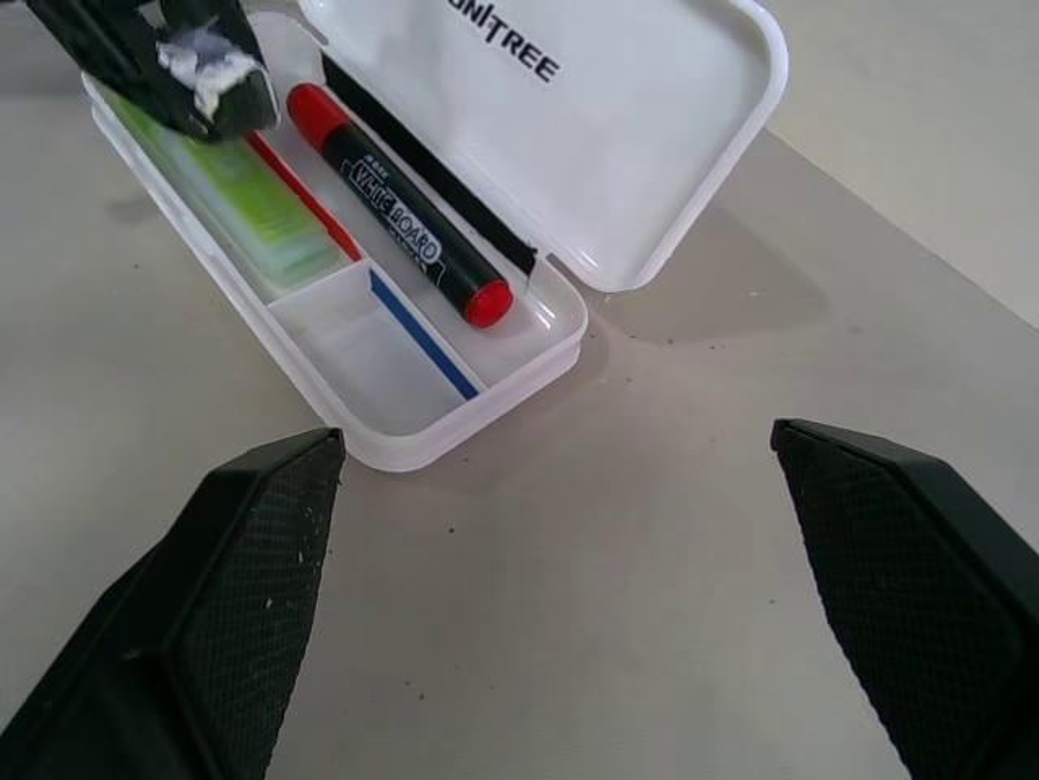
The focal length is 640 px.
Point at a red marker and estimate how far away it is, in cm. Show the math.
Pixel: (439, 247)
Endpoints: (380, 220), (414, 187)
Size in the image = √((414 - 380)² + (220 - 187)²) = 47 px
Actual size ≈ 1.6 cm
Distance from the camera = focal length × actual size / size in the image = 640 × 1.6 / 47 = 21.8 cm
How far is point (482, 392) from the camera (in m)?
0.187
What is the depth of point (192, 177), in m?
0.211
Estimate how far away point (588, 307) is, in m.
0.225
